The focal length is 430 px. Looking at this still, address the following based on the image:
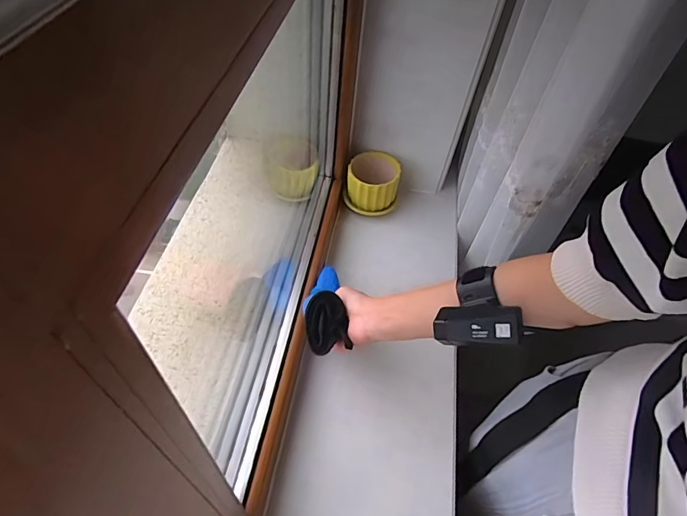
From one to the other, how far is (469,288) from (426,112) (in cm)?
41.2

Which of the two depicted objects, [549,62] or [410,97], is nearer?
[549,62]

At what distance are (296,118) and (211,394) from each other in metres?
0.439

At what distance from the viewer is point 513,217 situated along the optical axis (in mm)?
570

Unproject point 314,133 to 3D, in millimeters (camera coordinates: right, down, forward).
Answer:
(-44, -195, 680)

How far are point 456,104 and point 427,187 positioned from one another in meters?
0.152

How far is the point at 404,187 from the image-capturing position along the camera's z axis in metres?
0.779

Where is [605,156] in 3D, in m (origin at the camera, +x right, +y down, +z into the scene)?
(0.354, -0.138, 0.569)

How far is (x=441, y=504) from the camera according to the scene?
1.593 ft

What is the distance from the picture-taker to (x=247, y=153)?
2.800ft

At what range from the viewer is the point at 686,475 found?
0.842 feet

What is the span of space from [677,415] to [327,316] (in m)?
0.318

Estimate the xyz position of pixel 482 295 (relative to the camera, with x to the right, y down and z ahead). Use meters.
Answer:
(0.125, 0.033, 0.384)

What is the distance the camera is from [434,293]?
0.430 m

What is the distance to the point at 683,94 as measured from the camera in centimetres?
48.9

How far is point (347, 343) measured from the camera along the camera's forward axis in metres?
0.474

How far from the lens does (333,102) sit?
0.637 metres

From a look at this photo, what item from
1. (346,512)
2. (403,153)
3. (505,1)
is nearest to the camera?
(346,512)

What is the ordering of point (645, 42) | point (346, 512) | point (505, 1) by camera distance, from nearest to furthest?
point (645, 42) → point (346, 512) → point (505, 1)

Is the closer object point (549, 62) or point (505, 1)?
point (549, 62)

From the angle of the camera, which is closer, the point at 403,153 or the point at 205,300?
the point at 205,300

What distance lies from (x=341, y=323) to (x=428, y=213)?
1.134 ft

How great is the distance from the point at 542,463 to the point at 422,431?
5.80 inches
